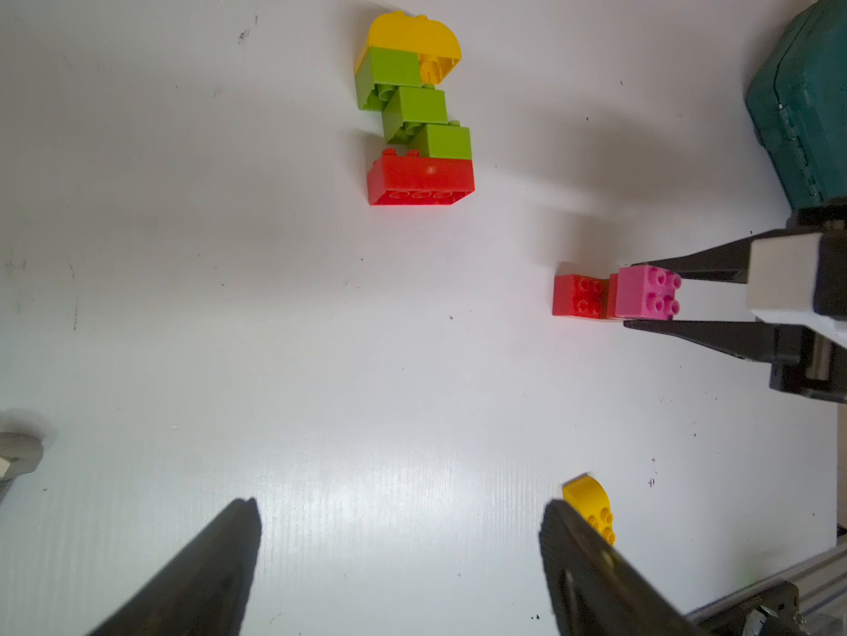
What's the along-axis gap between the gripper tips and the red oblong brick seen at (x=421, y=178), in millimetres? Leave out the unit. 168
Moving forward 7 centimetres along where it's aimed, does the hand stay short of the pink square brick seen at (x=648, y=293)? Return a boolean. True
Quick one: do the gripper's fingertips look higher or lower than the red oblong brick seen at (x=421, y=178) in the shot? Lower
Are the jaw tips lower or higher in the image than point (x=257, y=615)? Higher
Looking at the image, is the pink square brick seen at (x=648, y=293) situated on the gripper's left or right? right
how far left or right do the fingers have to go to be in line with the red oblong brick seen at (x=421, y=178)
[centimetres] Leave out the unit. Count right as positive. 1.3
